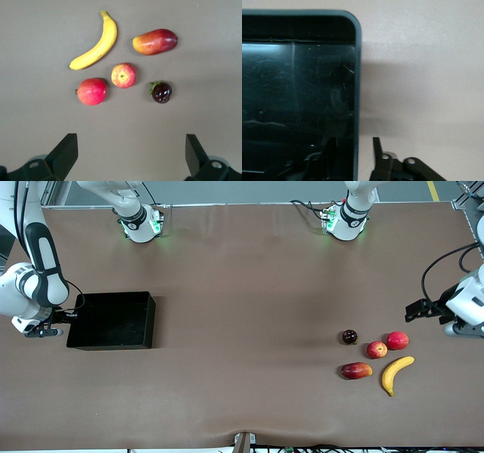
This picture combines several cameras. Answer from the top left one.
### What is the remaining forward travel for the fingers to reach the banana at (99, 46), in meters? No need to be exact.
Approximately 0.35 meters

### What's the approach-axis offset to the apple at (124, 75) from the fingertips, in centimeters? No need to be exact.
Approximately 33 centimeters

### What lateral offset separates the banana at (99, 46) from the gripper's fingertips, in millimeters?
Left by 112 millimeters

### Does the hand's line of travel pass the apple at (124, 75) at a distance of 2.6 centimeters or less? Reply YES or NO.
NO

